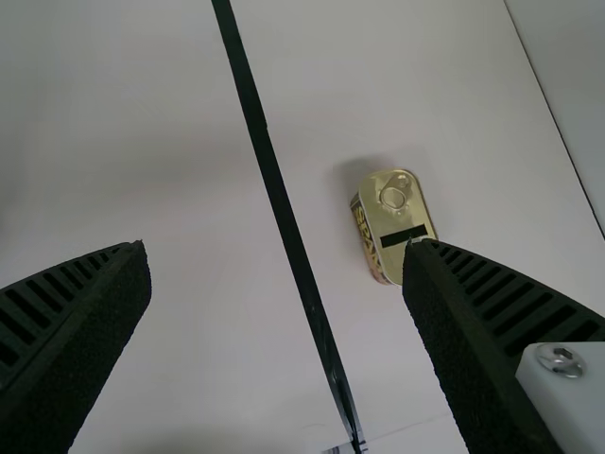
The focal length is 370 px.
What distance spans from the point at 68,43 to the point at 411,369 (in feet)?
1.535

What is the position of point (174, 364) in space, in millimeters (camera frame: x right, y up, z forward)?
(-116, -124, 332)

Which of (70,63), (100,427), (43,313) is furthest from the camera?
(70,63)

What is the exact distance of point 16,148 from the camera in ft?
1.160

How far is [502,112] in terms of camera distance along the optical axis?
396 millimetres

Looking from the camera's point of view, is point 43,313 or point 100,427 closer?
point 43,313

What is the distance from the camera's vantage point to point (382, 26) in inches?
15.85

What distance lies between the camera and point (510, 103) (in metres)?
0.399

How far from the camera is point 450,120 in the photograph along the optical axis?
39.0cm

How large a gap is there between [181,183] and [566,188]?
39.7cm

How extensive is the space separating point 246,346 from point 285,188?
15.3 centimetres

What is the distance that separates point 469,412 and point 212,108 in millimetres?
361

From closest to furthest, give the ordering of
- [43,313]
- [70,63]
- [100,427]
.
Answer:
[43,313]
[100,427]
[70,63]

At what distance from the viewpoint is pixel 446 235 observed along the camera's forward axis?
37.0 centimetres

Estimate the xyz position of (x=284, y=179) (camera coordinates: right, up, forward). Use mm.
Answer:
(-19, 47, 367)

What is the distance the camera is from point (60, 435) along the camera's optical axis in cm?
7.0

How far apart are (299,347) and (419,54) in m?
0.330

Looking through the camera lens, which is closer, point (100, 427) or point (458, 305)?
point (458, 305)

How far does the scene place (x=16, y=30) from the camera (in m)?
0.372

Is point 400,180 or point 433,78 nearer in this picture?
point 400,180

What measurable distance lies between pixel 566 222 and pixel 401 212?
0.198 m

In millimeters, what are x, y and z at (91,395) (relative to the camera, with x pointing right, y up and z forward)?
(-47, -37, 81)

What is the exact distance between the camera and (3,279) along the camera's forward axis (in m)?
0.334
